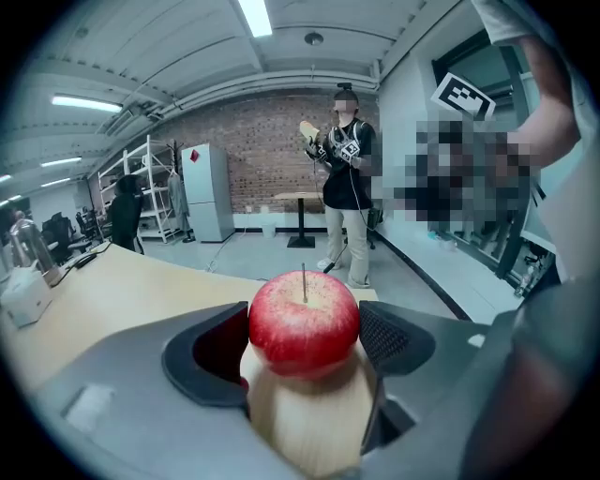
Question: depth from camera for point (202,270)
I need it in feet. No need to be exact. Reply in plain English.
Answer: Its depth is about 5 ft.

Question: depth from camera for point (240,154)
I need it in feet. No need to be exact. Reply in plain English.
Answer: Its depth is about 7 ft.

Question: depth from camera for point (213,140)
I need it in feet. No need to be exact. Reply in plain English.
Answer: Its depth is about 7 ft.

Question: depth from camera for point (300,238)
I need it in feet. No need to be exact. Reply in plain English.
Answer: Its depth is about 7 ft.

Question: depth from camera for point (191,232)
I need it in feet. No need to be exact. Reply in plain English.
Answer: Its depth is about 8 ft.

